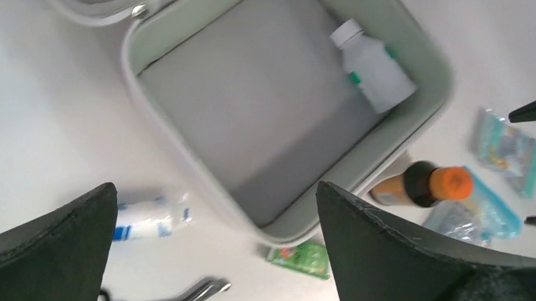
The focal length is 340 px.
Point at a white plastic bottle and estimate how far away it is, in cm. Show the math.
Pixel: (370, 66)
Edge pixels: (340, 26), (398, 103)
Size in pixels = sqrt((398 - 340)**2 + (103 - 26)**2) = 96 px
Actual size ~ 9.9 cm
Distance from the camera = focal length * actual size / size in pixels = 340 * 9.9 / 96 = 35.1 cm
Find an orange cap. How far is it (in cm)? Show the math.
Pixel: (451, 181)
Edge pixels: (429, 183), (472, 183)
Size in pixels = 472 - 429 = 43 px
Actual size ~ 3.5 cm
Distance from the camera = focal length * actual size / size in pixels = 340 * 3.5 / 43 = 27.7 cm
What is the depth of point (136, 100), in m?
0.29
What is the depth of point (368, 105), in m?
0.38
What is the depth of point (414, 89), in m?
0.34
